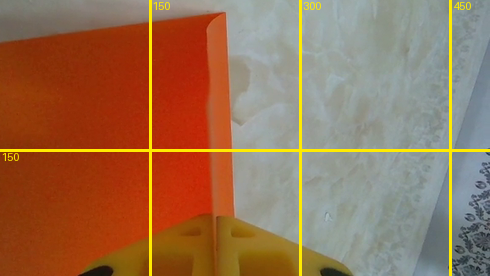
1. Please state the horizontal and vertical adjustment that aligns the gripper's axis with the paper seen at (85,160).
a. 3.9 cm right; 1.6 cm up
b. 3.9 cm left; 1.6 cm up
b
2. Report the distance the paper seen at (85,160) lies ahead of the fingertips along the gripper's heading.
1.2 cm
